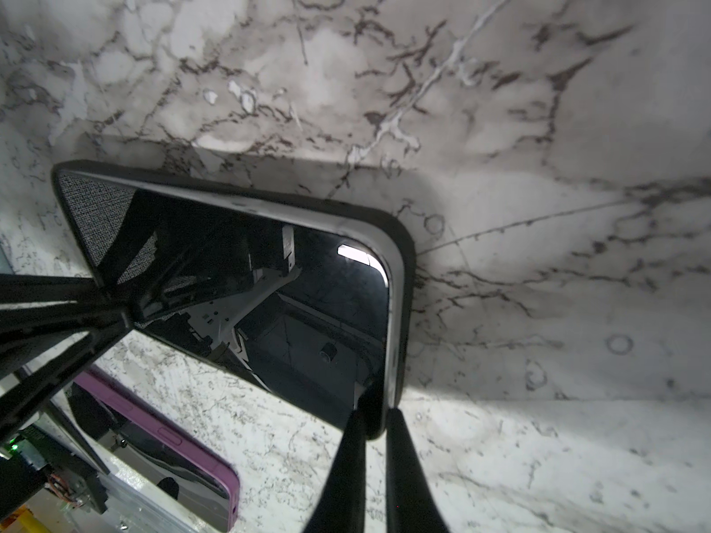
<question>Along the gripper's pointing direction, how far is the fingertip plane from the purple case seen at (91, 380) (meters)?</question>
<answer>0.084 meters</answer>
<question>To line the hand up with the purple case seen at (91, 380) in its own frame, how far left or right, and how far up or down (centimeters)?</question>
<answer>left by 19.0 centimeters; down by 7.2 centimeters</answer>
